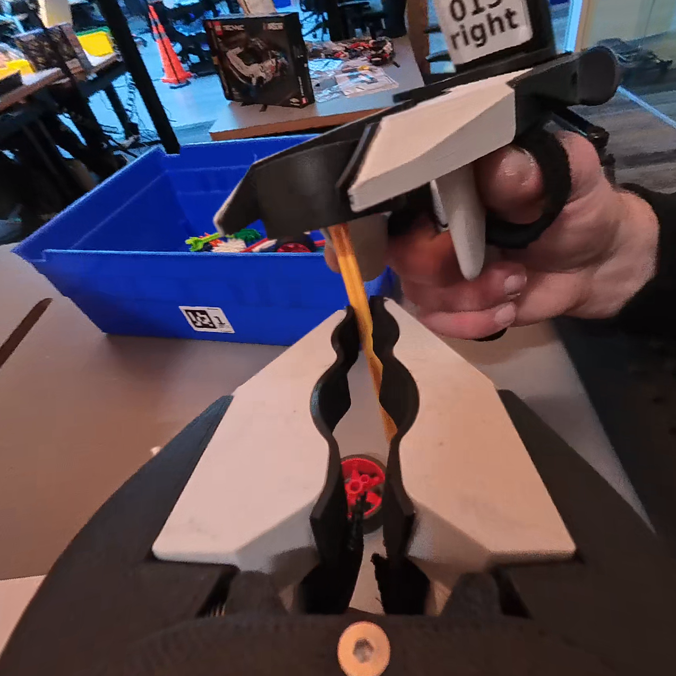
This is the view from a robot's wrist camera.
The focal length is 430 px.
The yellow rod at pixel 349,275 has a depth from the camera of 129 millimeters.
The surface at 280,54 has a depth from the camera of 1485 millimeters.
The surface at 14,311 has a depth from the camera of 503 millimeters.
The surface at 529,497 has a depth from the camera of 68 millimeters.
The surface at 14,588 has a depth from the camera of 261 millimeters.
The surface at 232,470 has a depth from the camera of 77 millimeters.
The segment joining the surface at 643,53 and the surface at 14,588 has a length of 4229 millimeters.
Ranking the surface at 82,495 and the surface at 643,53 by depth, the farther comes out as the surface at 643,53.
